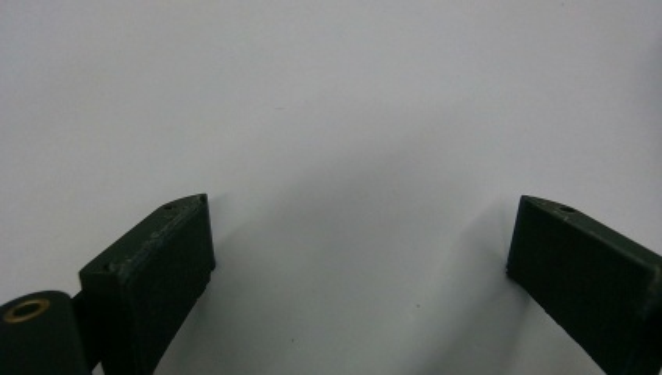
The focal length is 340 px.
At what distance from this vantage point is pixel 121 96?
0.134 m

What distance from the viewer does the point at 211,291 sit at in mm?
99

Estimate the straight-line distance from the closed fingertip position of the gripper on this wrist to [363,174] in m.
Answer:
0.013

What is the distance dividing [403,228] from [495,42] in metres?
0.099

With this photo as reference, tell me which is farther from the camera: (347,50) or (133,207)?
(347,50)

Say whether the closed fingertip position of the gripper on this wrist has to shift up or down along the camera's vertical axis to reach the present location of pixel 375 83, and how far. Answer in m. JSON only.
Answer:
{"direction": "up", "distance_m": 0.049}

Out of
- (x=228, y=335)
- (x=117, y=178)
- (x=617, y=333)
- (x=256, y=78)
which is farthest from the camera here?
(x=256, y=78)

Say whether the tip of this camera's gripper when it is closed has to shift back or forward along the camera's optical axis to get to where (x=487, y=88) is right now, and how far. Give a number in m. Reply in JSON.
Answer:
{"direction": "forward", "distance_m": 0.021}

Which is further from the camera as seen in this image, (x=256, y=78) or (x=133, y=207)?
(x=256, y=78)

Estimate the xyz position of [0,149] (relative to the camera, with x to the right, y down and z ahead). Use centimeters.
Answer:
(-12.0, -1.4, 12.3)

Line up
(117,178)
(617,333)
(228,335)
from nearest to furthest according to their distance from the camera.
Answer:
1. (617,333)
2. (228,335)
3. (117,178)

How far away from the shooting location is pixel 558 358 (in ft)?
0.296

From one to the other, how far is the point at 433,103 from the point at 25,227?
14.7 cm

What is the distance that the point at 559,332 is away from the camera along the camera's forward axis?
3.66 inches

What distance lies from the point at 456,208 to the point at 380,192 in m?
0.025

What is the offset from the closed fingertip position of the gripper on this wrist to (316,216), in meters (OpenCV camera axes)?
(-0.014, 0.002, -0.004)

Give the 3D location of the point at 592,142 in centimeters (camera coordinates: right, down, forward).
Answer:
(9.5, -1.6, 12.2)

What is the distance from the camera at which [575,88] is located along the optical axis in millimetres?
134

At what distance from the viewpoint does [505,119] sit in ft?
0.417

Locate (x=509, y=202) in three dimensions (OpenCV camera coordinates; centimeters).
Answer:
(5.9, 0.5, 11.1)

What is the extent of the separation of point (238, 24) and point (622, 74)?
0.541ft

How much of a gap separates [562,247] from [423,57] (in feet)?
0.323

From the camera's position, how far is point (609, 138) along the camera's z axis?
0.404ft

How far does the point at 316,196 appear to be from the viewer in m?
0.113

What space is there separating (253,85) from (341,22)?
52 mm

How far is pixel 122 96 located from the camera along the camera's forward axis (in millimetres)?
134
